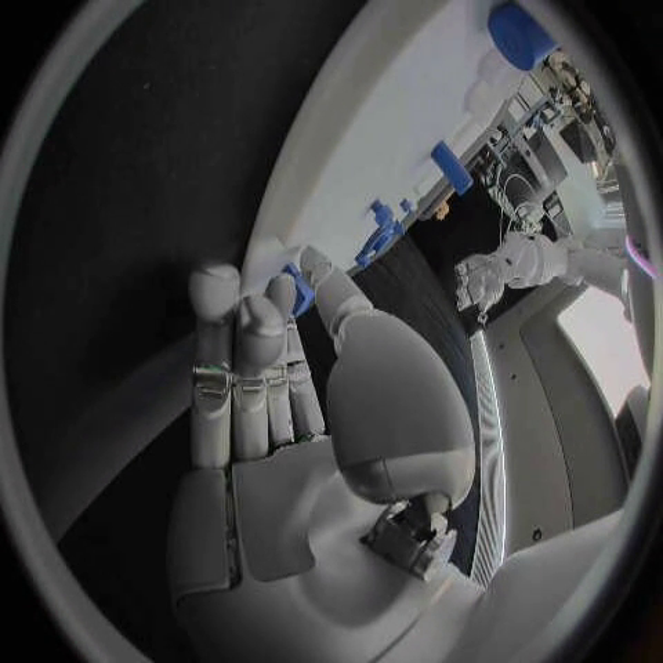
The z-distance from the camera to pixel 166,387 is five inches.
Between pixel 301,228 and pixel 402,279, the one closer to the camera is pixel 301,228.
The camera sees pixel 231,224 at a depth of three inches.
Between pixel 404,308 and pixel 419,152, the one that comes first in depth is pixel 419,152.
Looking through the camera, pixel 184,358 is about four inches away.
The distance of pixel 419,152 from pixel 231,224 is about five inches.
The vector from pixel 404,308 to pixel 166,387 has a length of fifty-nine inches.
